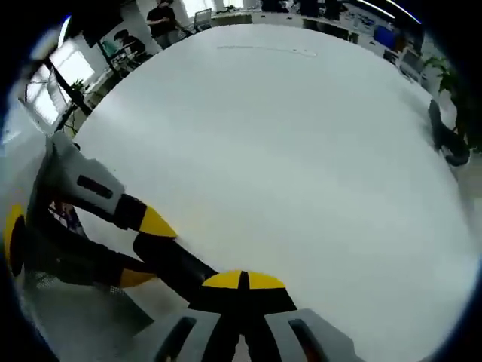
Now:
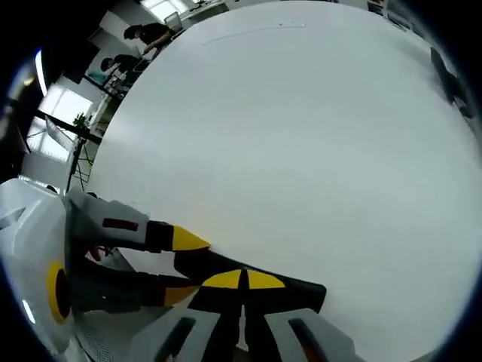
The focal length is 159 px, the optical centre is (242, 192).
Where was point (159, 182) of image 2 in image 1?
[142, 159]
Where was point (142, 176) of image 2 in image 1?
[127, 154]
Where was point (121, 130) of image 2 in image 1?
[113, 108]
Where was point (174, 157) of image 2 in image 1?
[162, 137]
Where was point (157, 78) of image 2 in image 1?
[161, 66]
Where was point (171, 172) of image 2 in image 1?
[156, 151]
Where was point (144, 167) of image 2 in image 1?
[130, 145]
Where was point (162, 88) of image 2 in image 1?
[164, 75]
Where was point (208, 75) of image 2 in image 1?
[211, 69]
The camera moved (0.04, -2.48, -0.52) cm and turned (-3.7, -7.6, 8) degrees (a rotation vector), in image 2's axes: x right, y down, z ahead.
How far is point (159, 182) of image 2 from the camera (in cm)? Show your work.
Same point in image 1: (142, 159)
Lens distortion: too large to triangulate
Depth: about 20.7 cm
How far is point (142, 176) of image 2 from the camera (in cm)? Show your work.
Same point in image 1: (127, 154)
Lens distortion: too large to triangulate
Depth: about 23.0 cm
